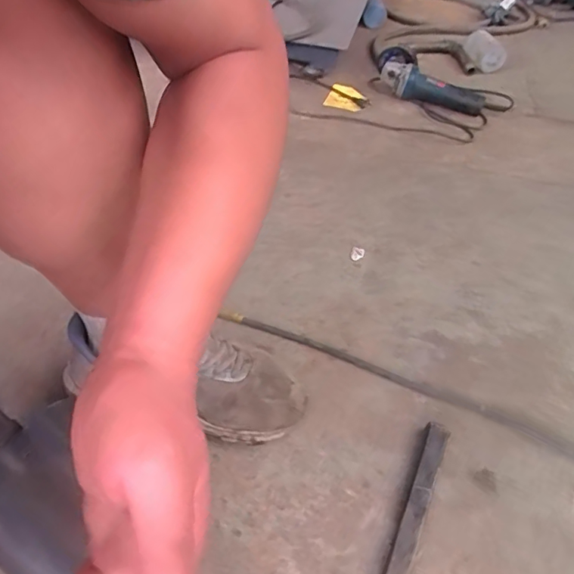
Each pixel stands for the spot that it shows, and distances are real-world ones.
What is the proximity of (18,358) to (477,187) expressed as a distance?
2.975ft

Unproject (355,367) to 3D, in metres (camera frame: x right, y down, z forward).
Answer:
(0.100, 0.116, 0.686)

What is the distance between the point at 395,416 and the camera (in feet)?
2.108

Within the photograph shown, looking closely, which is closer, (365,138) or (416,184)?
(416,184)

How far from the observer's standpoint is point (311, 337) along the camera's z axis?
71.6 centimetres

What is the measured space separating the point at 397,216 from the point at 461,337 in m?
0.294

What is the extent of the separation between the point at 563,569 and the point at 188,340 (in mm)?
532

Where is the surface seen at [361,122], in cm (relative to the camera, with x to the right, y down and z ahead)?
(18.8, -41.0, 117.7)

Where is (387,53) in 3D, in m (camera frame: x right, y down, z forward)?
(0.263, -0.610, 1.226)

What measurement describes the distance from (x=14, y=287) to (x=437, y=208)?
0.767 metres

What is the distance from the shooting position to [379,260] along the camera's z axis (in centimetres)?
84.7

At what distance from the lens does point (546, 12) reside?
1634mm

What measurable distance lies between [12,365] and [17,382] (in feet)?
0.104

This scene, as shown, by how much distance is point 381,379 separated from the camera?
2.217 ft

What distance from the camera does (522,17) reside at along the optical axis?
1.630m

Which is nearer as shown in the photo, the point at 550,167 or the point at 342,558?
the point at 342,558

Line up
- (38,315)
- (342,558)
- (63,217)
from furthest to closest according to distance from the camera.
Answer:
(38,315), (342,558), (63,217)

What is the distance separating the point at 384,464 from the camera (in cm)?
59.3

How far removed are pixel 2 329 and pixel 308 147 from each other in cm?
68.2

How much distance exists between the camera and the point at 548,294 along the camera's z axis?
80.7 centimetres

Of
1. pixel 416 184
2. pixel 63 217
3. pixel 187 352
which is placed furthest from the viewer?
pixel 416 184

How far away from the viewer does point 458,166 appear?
3.475 feet

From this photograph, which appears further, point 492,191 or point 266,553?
point 492,191
